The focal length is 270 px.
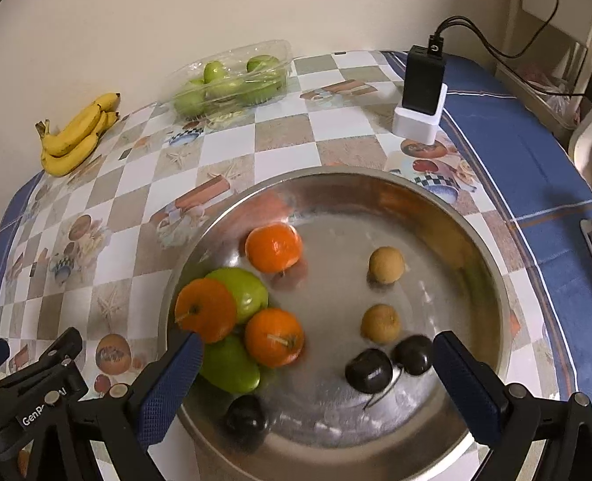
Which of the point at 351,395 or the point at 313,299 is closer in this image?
the point at 351,395

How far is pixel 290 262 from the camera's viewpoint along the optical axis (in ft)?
0.608

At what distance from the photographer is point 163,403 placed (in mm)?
68

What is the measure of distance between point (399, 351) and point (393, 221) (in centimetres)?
10.0

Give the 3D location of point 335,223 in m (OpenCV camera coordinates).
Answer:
(0.032, -0.014, 0.216)

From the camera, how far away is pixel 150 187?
0.287 meters

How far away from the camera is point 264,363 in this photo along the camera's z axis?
150mm

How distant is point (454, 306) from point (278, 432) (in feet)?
0.492

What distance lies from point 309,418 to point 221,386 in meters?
0.061

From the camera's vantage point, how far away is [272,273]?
205mm

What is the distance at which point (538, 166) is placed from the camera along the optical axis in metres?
0.218

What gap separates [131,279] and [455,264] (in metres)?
0.283

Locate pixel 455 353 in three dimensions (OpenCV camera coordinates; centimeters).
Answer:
(5.5, 3.9, 7.7)

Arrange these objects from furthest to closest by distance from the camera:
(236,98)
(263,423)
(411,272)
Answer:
(236,98) → (411,272) → (263,423)

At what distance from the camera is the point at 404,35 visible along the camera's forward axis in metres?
0.364

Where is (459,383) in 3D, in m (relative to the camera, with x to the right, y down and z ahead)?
(0.055, 0.048, 0.070)

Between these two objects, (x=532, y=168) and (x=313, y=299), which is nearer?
(x=313, y=299)

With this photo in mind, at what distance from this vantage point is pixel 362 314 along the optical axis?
17.8cm

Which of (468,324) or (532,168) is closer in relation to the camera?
(468,324)

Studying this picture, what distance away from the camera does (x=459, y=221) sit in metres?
0.166

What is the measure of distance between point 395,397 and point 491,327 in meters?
0.078

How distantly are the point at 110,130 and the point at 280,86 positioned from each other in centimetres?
36.6

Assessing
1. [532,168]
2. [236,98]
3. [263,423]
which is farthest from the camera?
[236,98]
